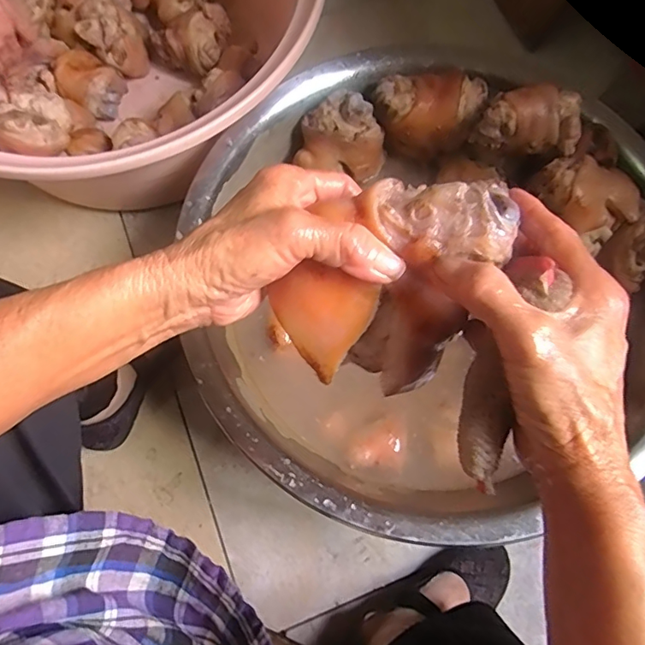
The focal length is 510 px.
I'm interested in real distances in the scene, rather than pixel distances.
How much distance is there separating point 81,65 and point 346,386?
570mm

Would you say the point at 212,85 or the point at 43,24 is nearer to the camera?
the point at 212,85

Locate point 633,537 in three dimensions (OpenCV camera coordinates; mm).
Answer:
(110, 76, 181)

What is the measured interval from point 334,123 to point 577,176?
10.33 inches

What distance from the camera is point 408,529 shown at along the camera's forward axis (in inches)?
17.36

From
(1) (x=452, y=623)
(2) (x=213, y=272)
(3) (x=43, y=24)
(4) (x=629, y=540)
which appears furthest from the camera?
(3) (x=43, y=24)

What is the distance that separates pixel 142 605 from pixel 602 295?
33.6cm

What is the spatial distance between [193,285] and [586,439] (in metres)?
0.170

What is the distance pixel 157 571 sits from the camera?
33.6cm

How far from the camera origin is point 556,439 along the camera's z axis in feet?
0.640

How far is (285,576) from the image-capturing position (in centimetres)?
57.8

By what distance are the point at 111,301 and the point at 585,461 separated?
0.202 metres

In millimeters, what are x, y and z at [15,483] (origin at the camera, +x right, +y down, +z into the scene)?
(-171, 90, 284)

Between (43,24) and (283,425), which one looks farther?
(43,24)

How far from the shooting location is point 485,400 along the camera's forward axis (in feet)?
0.728

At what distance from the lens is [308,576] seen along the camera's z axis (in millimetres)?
579

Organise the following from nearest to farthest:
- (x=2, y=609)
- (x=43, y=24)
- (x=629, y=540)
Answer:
(x=629, y=540) < (x=2, y=609) < (x=43, y=24)

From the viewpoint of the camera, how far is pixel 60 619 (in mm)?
296

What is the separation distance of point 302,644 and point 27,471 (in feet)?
1.291

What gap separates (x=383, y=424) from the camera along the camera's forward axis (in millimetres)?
545

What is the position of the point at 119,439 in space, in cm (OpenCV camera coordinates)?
(-24.3, 14.0, 60.9)

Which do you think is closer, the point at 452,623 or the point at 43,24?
the point at 452,623

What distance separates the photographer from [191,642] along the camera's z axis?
0.332m
